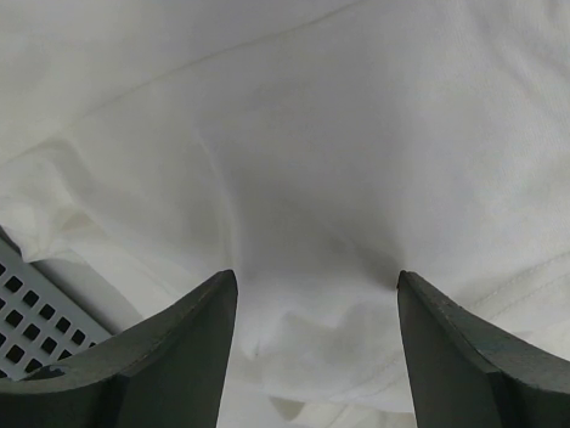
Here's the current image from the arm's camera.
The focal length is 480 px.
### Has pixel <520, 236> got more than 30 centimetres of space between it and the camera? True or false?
False.

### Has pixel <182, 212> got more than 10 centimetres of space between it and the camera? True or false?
True.

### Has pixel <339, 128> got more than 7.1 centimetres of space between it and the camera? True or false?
True.

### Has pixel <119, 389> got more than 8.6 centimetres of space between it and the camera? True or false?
False.

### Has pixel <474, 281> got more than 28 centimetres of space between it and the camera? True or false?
False.

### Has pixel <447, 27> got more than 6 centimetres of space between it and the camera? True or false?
True.

